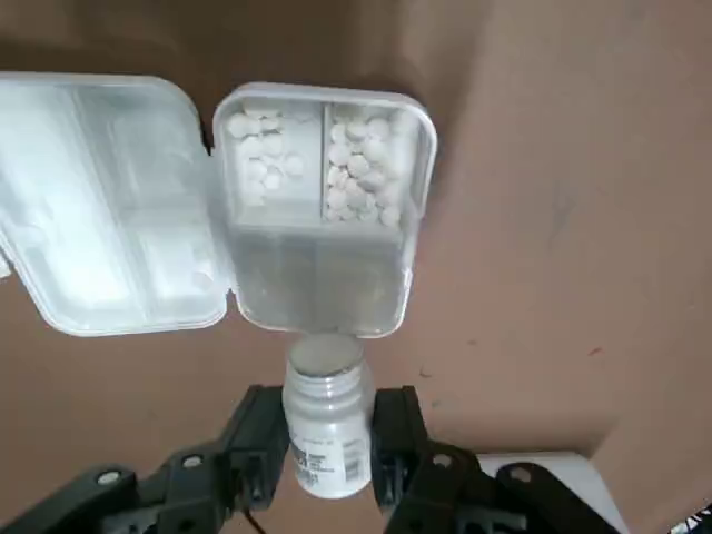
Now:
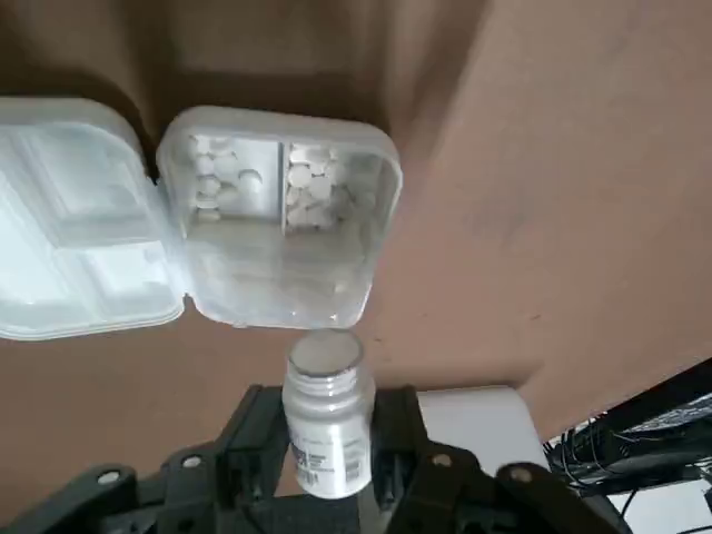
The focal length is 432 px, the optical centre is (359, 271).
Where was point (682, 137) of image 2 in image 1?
out of view
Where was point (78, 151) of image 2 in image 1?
[147, 120]
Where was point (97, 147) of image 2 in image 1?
[163, 116]
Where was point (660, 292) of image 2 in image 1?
out of view
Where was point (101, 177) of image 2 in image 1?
[164, 149]
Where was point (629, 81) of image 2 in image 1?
[654, 54]
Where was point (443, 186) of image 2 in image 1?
[479, 177]
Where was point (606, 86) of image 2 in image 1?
[631, 60]
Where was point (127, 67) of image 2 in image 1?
[195, 54]
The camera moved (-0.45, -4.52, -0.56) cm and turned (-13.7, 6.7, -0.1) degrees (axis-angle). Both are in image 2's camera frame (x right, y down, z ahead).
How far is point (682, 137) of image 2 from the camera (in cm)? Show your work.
In image 1: out of view, so can't triangulate
Depth ≈ 16.5 cm
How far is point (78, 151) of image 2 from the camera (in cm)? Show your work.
In image 1: (147, 120)
Lens distortion: small
Without the rotation = (147, 120) rotated by (13.7, -6.7, 0.1) degrees = (46, -27)
Disparity in y = -27 - 151 = -178 px
Pixels from centre = -27 - 271 = -298 px
Depth = (focal length * move down - pixels from centre * move ahead) / disparity = (432 * (-4.52) - (-298) * (-0.56)) / (-178) = (-1952.64 - 166.88) / (-178) = -2119.52 / (-178) = 11.9 cm
